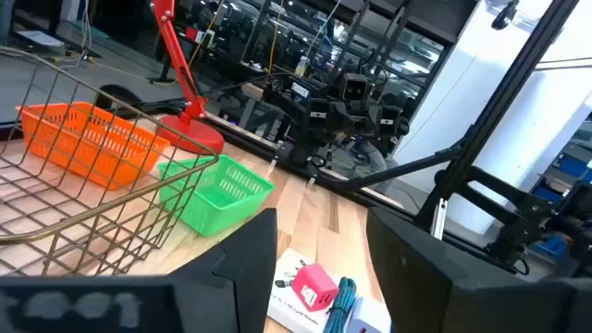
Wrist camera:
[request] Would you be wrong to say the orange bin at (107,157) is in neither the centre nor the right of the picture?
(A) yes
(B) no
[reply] B
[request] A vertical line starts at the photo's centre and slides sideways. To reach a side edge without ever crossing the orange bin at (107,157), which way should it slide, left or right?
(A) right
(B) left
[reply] A
